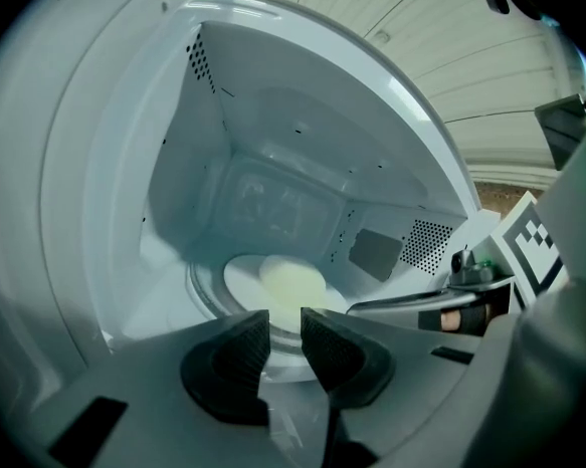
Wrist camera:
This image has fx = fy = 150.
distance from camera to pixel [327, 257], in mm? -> around 362 millimetres
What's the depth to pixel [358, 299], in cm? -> around 24.0 centimetres
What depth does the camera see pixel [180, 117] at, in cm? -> around 6.7 centimetres
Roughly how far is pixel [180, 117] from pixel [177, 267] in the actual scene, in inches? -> around 5.5 inches
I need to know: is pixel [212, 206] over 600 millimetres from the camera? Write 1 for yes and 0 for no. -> 0
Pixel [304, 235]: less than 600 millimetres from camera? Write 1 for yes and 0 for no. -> 1
